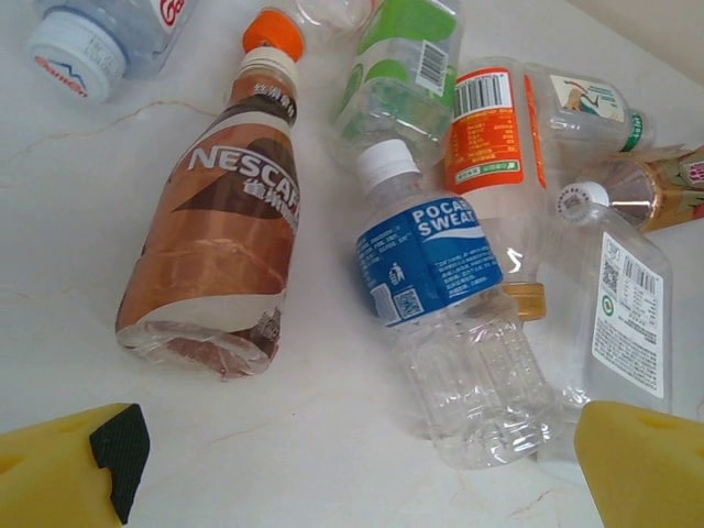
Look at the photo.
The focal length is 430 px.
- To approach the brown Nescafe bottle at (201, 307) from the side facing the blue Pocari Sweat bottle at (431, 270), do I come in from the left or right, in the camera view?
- Right.
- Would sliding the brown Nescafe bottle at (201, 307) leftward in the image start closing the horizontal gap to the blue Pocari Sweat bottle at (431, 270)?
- No.
